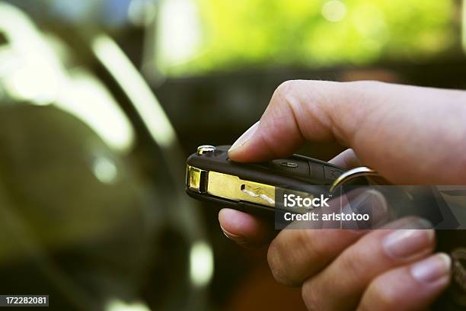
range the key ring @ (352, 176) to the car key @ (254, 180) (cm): 4
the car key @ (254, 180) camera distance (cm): 40
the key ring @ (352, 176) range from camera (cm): 39
